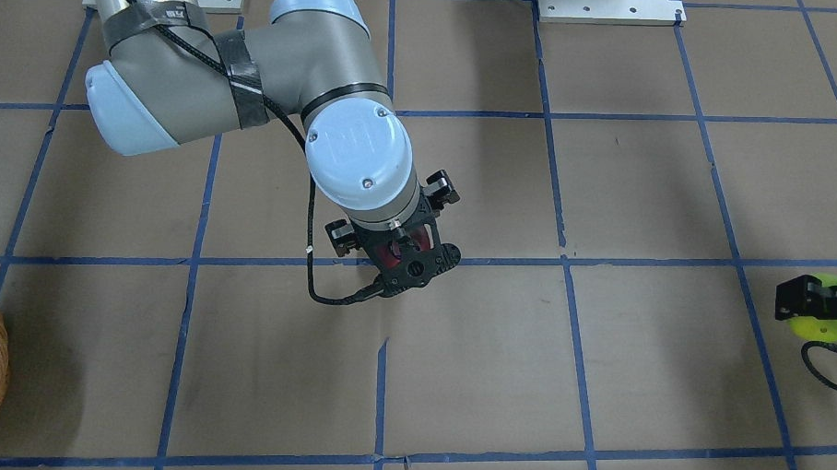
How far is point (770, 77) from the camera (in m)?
1.039
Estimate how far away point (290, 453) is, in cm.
73.2
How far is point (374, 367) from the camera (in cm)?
78.5
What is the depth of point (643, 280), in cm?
85.8
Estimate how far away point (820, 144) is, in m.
0.984
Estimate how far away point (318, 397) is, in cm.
76.6
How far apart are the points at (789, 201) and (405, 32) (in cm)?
63.3
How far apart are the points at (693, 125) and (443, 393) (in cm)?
55.5
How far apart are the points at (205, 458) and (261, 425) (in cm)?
6.8
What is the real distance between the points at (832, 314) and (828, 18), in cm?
63.7
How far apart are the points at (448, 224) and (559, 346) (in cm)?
21.6
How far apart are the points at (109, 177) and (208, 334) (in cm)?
28.2
